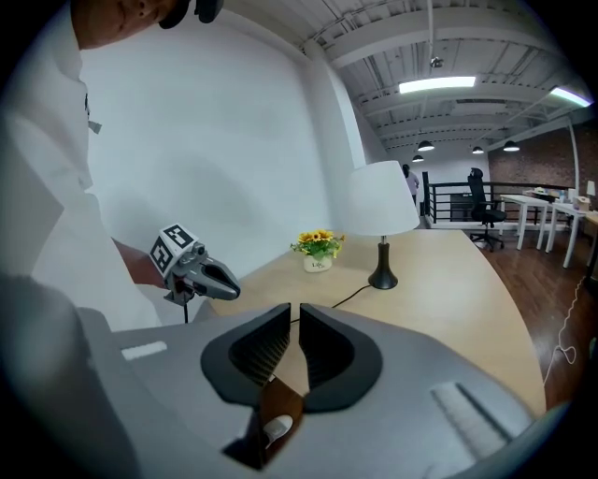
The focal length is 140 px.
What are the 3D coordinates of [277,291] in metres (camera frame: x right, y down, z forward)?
(-0.085, 0.207, 0.502)

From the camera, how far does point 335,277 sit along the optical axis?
0.518 m

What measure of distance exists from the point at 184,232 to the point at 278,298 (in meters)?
0.348

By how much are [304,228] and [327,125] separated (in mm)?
1052

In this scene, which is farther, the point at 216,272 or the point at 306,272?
the point at 306,272

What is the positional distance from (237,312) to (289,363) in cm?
25.9

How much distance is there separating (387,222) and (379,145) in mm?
5659

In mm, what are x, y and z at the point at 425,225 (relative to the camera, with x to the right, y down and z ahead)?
(3182, -254, 2867)

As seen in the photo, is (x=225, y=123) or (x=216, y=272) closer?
(x=216, y=272)

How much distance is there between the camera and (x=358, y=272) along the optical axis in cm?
50.9

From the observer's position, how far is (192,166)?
1.568ft

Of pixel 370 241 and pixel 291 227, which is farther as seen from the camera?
pixel 291 227

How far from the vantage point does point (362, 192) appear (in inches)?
12.78

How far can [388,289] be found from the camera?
38.0 centimetres

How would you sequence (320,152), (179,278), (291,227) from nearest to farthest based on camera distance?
(179,278)
(291,227)
(320,152)

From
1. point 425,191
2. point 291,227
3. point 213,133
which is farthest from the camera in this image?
point 425,191

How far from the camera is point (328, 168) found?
1289 mm

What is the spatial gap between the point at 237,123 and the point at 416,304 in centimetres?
107.6

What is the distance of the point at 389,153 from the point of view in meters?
4.640

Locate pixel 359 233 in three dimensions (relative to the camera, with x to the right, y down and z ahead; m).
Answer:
(0.150, -0.006, 0.340)

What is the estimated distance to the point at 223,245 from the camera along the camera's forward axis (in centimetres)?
60.1

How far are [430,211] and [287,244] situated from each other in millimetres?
4333

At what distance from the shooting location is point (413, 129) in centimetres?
311.9
